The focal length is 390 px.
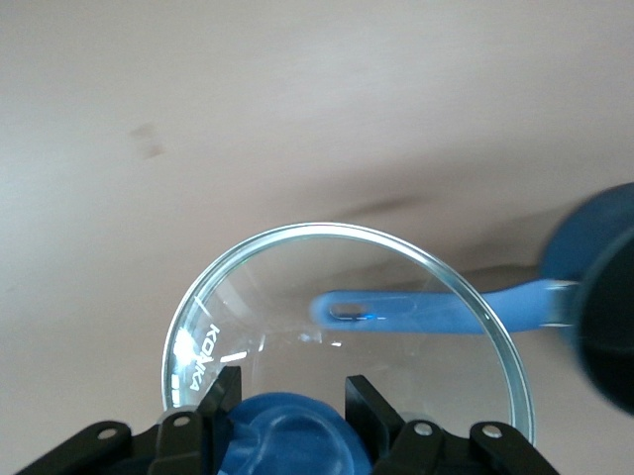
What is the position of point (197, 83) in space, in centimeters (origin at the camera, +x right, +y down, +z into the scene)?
(-10.5, -13.5, 32.6)

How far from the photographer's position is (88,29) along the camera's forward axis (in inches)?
12.85

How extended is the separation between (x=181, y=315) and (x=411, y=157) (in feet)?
0.720

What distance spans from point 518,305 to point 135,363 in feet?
1.308

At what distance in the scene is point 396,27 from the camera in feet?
0.949

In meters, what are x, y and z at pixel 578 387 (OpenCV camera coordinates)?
(0.241, 0.136, 0.356)

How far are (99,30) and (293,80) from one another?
0.573 feet

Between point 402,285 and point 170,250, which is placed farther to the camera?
point 170,250

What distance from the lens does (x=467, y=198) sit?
0.320 metres

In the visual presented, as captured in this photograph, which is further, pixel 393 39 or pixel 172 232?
pixel 172 232

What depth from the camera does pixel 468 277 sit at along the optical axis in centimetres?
34.0

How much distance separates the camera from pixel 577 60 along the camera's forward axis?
0.910 ft

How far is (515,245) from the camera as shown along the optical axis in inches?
12.79

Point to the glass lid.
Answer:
(347, 327)

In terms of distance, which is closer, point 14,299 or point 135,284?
point 135,284

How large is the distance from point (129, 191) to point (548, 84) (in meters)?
0.371

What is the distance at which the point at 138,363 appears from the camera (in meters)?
0.434

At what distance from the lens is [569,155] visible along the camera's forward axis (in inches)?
11.70
